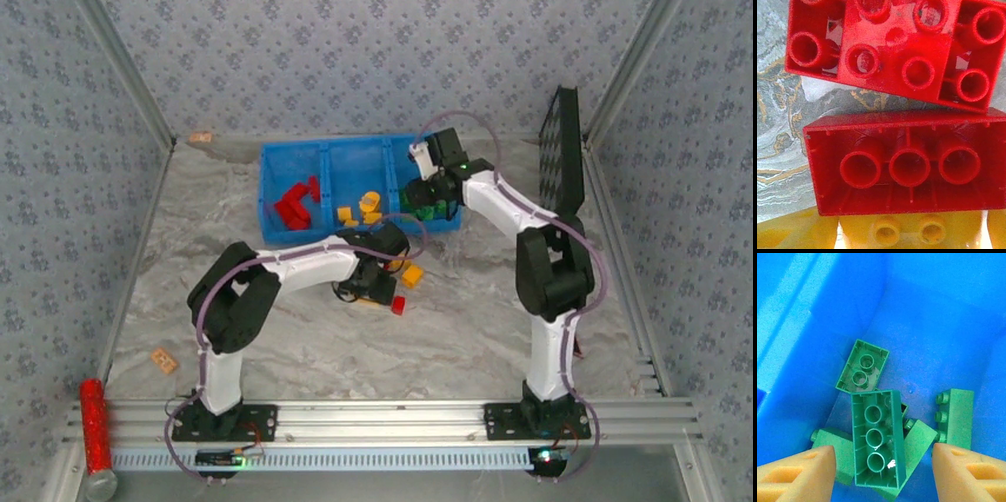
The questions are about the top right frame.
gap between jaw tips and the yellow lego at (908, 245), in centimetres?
1.2 centimetres from the fingertips.
